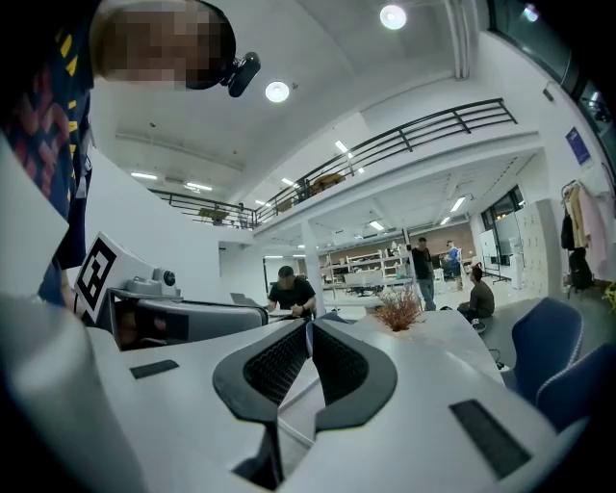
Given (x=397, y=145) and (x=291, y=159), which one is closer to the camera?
(x=397, y=145)

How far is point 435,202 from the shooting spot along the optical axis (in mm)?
3168

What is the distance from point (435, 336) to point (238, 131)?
588.2 centimetres

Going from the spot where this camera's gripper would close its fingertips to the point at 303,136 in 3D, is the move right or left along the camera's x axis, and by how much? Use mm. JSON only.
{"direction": "left", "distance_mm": 177}

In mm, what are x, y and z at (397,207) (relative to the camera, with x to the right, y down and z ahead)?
(2373, -1161, 3549)

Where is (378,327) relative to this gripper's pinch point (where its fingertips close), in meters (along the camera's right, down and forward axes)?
(0.395, 0.387, 0.615)

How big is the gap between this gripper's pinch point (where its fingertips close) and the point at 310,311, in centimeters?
165.1

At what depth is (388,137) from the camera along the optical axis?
7.687 ft

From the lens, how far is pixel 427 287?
7.833ft

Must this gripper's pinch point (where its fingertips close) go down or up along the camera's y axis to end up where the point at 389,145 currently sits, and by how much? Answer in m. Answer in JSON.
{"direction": "up", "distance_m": 2.162}

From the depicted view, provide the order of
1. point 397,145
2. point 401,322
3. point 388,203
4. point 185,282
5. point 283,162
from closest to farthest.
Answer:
point 401,322, point 185,282, point 397,145, point 388,203, point 283,162

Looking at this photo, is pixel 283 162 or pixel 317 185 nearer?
pixel 317 185

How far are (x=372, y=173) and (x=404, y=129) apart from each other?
1.305m

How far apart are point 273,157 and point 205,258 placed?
153.84 inches

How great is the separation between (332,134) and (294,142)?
1170 mm

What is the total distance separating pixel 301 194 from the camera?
12.725 feet

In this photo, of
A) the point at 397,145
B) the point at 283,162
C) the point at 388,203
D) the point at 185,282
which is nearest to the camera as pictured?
the point at 185,282

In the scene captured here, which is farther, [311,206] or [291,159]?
[291,159]

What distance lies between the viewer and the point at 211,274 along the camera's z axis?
7.786 feet

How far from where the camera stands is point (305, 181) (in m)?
3.687

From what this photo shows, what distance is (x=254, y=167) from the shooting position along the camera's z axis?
4.857m

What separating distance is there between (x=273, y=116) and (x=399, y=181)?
12.802ft

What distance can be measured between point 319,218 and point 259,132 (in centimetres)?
344.7

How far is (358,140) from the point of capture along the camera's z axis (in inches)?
147.81

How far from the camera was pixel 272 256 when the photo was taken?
5.677 metres

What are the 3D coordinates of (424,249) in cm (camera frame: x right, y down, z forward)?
(233.1, -0.3, 251.0)

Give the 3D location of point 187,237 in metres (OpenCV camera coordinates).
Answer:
(-2.150, -0.222, 2.105)
